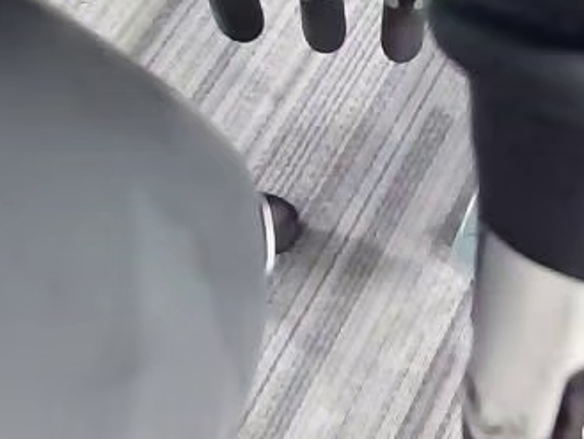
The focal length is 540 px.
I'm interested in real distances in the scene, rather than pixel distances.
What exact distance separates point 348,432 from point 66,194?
1.537 ft

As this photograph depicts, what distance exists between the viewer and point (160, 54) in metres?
0.538

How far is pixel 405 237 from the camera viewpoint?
21.28 inches

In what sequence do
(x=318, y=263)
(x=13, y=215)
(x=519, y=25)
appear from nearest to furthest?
(x=519, y=25), (x=13, y=215), (x=318, y=263)

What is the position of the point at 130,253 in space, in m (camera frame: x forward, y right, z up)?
(0.129, -0.035, -0.007)

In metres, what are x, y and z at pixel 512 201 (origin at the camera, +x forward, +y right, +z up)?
(0.057, 0.024, 0.002)

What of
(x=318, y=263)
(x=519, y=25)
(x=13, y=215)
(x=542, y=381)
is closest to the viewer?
(x=519, y=25)

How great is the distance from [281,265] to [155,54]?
238mm

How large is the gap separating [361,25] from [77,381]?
1.661 ft

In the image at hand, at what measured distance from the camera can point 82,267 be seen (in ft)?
0.393

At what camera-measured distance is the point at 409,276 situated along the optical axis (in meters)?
0.538

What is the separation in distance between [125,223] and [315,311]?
41.7cm

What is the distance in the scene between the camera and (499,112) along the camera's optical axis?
0.049 metres

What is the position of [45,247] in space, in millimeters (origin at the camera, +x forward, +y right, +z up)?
(115, -46, -5)

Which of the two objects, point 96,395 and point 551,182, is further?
point 96,395

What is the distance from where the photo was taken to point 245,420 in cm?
52.5

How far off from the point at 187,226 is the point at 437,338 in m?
0.443

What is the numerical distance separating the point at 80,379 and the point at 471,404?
7.5 centimetres

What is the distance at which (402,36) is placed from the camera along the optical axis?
0.506ft

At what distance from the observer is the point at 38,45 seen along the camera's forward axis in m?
0.121

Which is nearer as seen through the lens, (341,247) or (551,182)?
(551,182)

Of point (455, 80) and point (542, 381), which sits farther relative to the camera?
point (455, 80)

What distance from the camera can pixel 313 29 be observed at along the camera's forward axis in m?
0.177
